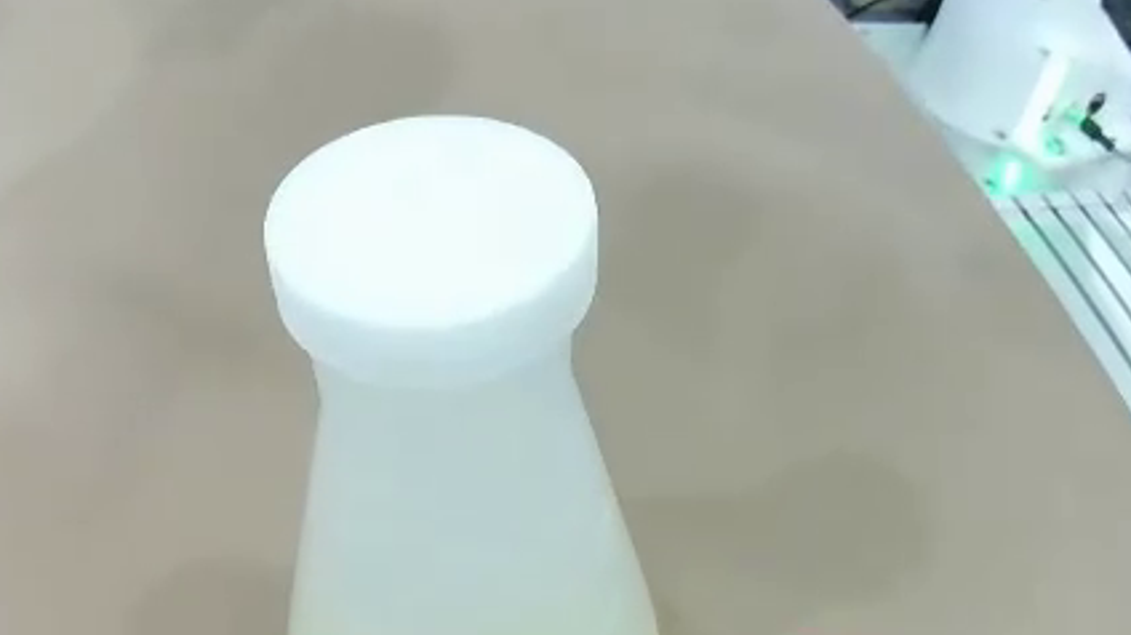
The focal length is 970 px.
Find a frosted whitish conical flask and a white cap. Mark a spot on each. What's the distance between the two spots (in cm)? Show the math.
Frosted whitish conical flask: pixel (470, 612), depth: about 18.1 cm
White cap: pixel (428, 238), depth: about 13.8 cm
Gap in the image plane: about 6.3 cm
Depth gap = 18.1 - 13.8 = 4.3 cm
Distance = sqrt(gap in the image plane^2 + depth gap^2) = sqrt(6.3^2 + 4.3^2) = 7.6 cm
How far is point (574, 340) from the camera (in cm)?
35.6
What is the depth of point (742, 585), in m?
0.291
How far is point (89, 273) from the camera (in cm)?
38.5
